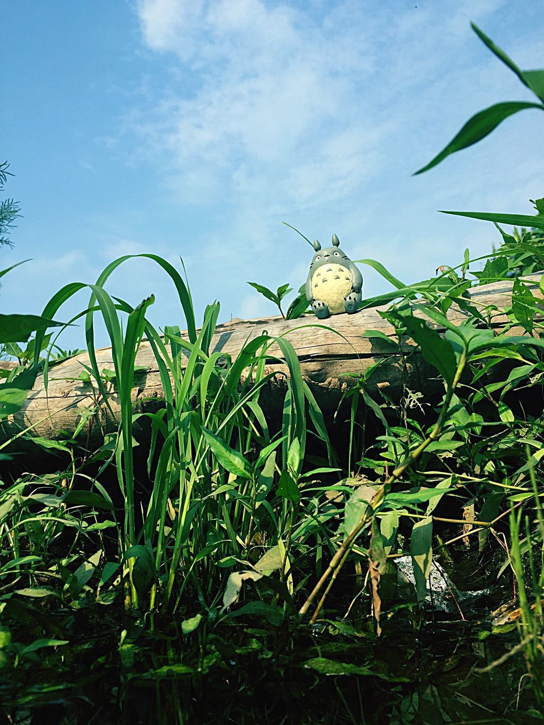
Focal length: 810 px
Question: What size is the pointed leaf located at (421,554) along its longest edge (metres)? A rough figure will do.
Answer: 0.06

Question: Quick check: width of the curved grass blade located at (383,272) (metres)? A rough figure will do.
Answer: 0.01

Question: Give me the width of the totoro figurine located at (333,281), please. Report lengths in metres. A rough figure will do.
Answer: 0.07

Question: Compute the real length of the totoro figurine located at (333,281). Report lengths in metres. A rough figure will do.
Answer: 0.09

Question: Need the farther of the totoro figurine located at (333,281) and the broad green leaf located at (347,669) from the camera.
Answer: totoro figurine

